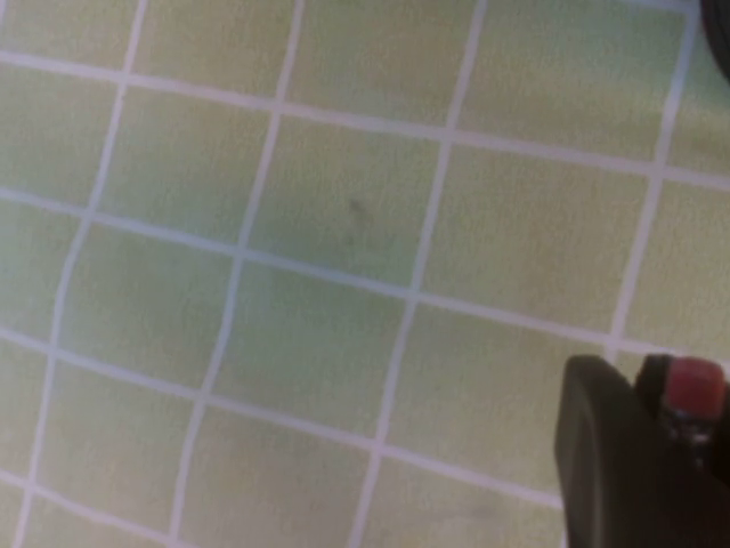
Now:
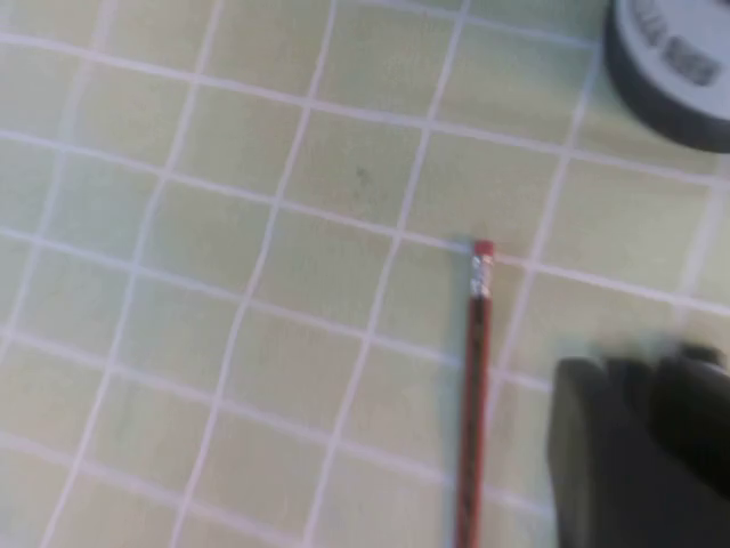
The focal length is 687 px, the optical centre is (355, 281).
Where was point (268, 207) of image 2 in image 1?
[229, 260]
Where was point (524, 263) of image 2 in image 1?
[600, 338]
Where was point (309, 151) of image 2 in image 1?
[281, 179]
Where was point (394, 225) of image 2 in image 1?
[406, 284]
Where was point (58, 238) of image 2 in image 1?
out of view
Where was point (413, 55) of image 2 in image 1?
[422, 33]
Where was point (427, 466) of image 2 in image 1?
out of view
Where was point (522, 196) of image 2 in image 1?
[594, 238]
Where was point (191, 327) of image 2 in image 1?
[132, 430]
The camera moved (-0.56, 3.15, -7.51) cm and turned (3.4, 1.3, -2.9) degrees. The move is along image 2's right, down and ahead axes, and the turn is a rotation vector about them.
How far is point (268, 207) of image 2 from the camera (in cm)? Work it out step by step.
Same point in image 1: (229, 260)
Lens distortion: small
With the camera's turn undone = (229, 260) rotated by (-3.4, -1.3, 2.9) degrees = (213, 294)
Parallax in y = 294 - 207 = 87 px
Pixels from centre = 294 - 281 = 13 px
Depth = (focal length * move down - pixels from centre * move ahead) / parallax = (687 * 3.15 - 13 * (-7.51)) / 87 = (2164.05 - (-97.63)) / 87 = 2261.68 / 87 = 26.0 cm
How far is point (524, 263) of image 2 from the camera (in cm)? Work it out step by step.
Same point in image 1: (600, 338)
Lens distortion: small
With the camera's turn undone = (600, 338) rotated by (-3.4, -1.3, 2.9) degrees = (580, 391)
Parallax in y = 391 - 263 = 128 px
Pixels from centre = 391 - 281 = 110 px
Depth = (focal length * move down - pixels from centre * move ahead) / parallax = (687 * 3.15 - 110 * (-7.51)) / 128 = (2164.05 - (-826.1)) / 128 = 2990.15 / 128 = 23.4 cm
